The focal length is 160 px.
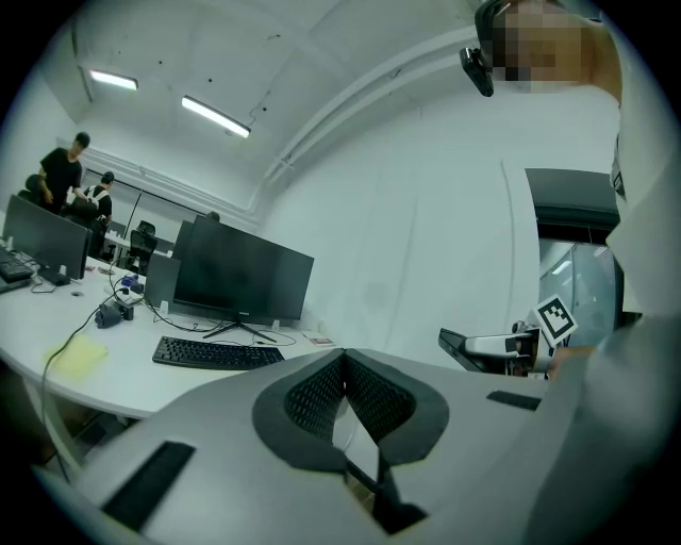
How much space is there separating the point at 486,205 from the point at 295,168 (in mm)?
3087

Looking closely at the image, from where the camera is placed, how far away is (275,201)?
3187 mm

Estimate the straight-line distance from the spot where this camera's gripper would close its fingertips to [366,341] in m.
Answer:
0.78

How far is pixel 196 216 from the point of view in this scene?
0.49 m

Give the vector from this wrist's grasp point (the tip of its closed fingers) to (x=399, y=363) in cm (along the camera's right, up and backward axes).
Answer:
(2.4, 0.3, 3.1)

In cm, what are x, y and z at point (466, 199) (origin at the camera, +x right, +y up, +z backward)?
(60.2, 35.0, -62.7)

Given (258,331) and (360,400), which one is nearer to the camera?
(360,400)

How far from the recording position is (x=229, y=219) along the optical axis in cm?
266.4

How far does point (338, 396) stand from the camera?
0.288 feet

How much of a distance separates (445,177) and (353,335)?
1.04 meters

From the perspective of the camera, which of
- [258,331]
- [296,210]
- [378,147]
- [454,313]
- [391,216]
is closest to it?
[454,313]

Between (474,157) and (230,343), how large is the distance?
1494mm

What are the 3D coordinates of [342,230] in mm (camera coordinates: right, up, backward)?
(-1, 326, -1245)

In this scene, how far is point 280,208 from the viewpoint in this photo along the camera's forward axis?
9.133 feet

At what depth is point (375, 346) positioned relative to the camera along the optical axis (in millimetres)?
768

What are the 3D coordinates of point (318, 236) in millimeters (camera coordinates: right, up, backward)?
(-220, 327, -1474)

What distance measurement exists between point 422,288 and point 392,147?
46.93 inches

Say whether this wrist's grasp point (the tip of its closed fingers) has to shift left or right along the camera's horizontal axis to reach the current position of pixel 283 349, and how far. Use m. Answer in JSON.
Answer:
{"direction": "left", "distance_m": 0.273}

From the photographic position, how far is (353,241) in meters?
1.11

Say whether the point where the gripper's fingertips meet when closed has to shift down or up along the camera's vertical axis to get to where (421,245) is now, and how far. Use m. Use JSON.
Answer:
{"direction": "up", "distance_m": 0.185}

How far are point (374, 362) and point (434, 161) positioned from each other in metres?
1.17

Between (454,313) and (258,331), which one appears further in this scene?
(258,331)

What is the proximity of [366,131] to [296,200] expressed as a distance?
1.35 metres

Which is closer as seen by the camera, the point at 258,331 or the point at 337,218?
the point at 258,331

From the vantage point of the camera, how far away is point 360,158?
4.584ft

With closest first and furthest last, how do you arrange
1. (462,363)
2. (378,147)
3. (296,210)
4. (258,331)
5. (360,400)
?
(360,400), (462,363), (258,331), (378,147), (296,210)

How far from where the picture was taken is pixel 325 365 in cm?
8.0
